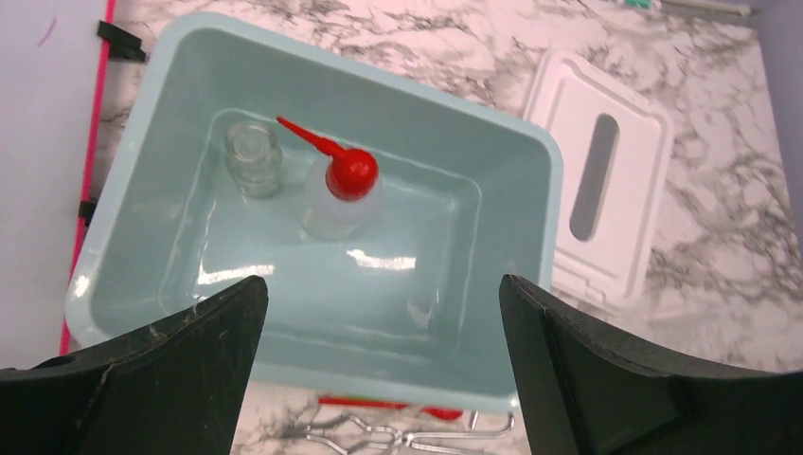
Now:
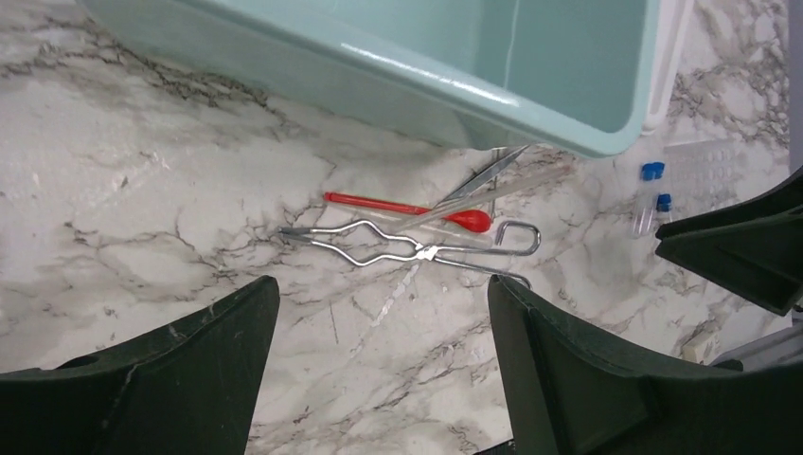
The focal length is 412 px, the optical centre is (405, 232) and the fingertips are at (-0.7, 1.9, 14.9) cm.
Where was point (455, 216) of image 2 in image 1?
[429, 408]
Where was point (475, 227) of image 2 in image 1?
[448, 415]
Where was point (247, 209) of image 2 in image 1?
[261, 412]
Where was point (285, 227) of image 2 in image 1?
[288, 425]
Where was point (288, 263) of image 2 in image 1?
[289, 452]
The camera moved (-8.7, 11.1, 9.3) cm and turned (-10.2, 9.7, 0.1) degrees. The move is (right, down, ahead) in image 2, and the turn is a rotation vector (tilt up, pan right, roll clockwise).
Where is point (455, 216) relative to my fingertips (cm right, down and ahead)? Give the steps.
Same point in image 1: (429, 408)
Lens distortion: small
With the camera's turn undone = (429, 408) rotated by (10.2, -9.7, -0.1) degrees = (360, 327)
Parallax in y = 327 − 216 = 111 px
Pixels from centre = 327 − 232 = 95 px
Depth = (focal length × move down − pixels from centre × move ahead) ÷ parallax = (412 × 11.1 − 95 × 9.3) ÷ 111 = (4573.2 − 883.5) ÷ 111 = 3689.7 ÷ 111 = 33.2 cm
Right of the camera = (x − centre x) × depth ÷ focal length = (455 − 405) × 33.2 ÷ 412 = 4.0 cm
Down from the camera = (y − centre y) × depth ÷ focal length = (216 − 232) × 33.2 ÷ 412 = -1.3 cm
From the fingertips = (right, down, depth) − fingertips = (4.0, -1.3, 33.2) − (-0.7, 1.9, 14.9) = (4.7, -3.2, 18.3) cm
Between the fingers? no
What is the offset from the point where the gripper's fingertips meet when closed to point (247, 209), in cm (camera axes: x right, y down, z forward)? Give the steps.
Same point in image 1: (261, 412)
Lens distortion: small
With the camera's turn undone = (261, 412) rotated by (10.2, -9.7, -0.1) degrees = (189, 340)
Parallax in y = 340 − 209 = 131 px
Pixels from centre = 340 − 232 = 108 px
Depth = (focal length × move down − pixels from centre × move ahead) ÷ parallax = (412 × 11.1 − 108 × 9.3) ÷ 131 = (4573.2 − 1004.4) ÷ 131 = 3568.8 ÷ 131 = 27.2 cm
Right of the camera = (x − centre x) × depth ÷ focal length = (247 − 405) × 27.2 ÷ 412 = -10.4 cm
Down from the camera = (y − centre y) × depth ÷ focal length = (209 − 232) × 27.2 ÷ 412 = -1.5 cm
From the fingertips = (right, down, depth) − fingertips = (-10.4, -1.5, 27.2) − (-0.7, 1.9, 14.9) = (-9.7, -3.4, 12.3) cm
Between the fingers? no
